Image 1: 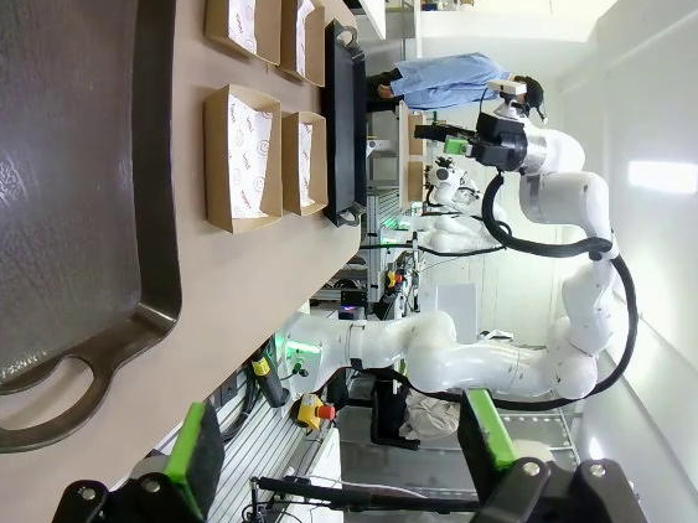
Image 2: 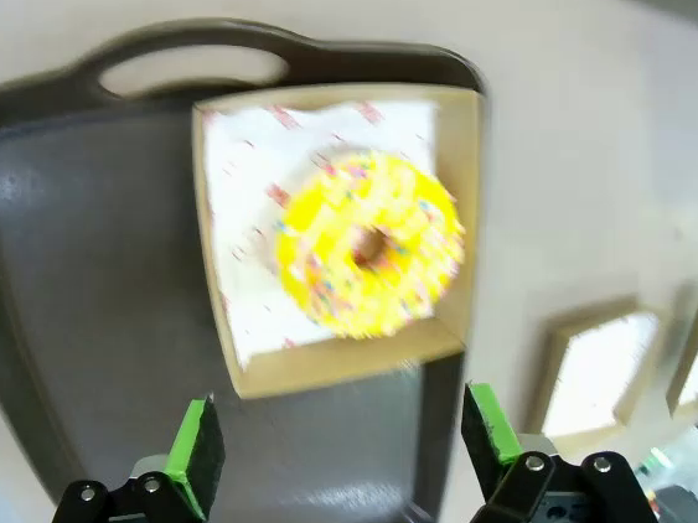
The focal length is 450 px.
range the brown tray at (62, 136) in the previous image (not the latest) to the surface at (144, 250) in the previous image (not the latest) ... 0.11 meters.
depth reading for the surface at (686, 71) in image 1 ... 2.23 meters.
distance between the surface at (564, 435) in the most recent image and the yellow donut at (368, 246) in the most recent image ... 0.31 meters.
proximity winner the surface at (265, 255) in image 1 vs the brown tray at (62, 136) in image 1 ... The brown tray at (62, 136) in image 1.
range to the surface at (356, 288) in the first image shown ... 2.70 meters.
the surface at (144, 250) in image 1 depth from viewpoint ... 0.32 meters.
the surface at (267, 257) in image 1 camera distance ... 0.59 meters.
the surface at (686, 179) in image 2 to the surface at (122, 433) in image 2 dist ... 0.50 meters.
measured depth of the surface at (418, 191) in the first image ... 2.64 meters.
